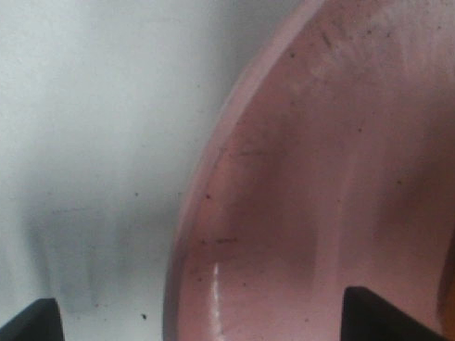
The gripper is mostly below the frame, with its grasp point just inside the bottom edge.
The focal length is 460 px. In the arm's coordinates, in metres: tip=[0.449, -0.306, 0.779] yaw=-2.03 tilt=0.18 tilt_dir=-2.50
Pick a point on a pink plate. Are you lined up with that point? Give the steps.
Pink plate: pixel (343, 175)
Where the gripper would land: (186, 295)
Gap right in the picture ≈ 0.044 m
Gap up in the picture ≈ 0.034 m
Picture right, in the arm's axes = (cos(yaw), sin(yaw)) = (cos(-2.03), sin(-2.03)) = (-0.443, -0.896)
Picture up, in the arm's axes = (-sin(yaw), cos(yaw)) = (0.896, -0.443)
Move = gap right * picture right + gap up * picture up = 0.044 * (-0.443, -0.896) + 0.034 * (0.896, -0.443) = (0.011, -0.054) m
Goal = tip + move = (0.449, -0.306) + (0.011, -0.054) = (0.460, -0.360) m
Distance to move = sqrt(0.011^2 + (-0.054)^2) = 0.055 m
Lined up (within 0.02 m)? 0.055 >= 0.02, so no
